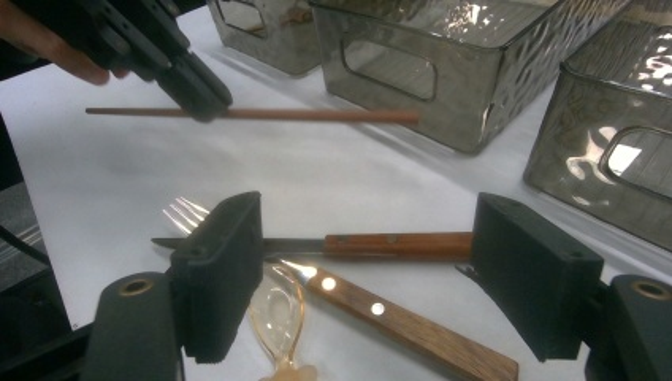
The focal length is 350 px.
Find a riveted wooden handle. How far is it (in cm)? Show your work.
Pixel: (473, 361)
Endpoints: (405, 345), (419, 316)
Size in pixels = sqrt((419 - 405)^2 + (345 - 316)^2) = 32 px
Real size: about 1.4 cm
Distance from the camera = focal length * real size / size in pixels = 350 * 1.4 / 32 = 15.3 cm
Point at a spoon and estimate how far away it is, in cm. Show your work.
Pixel: (276, 305)
Endpoints: (254, 328), (303, 319)
Size in pixels = sqrt((303 - 254)^2 + (328 - 319)^2) = 50 px
Real size: about 2.5 cm
Distance from the camera = focal length * real size / size in pixels = 350 * 2.5 / 50 = 17.5 cm
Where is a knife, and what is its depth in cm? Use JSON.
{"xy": [414, 246], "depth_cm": 18.0}
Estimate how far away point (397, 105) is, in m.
0.251
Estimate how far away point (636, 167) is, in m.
0.174
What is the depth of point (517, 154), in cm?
23.0
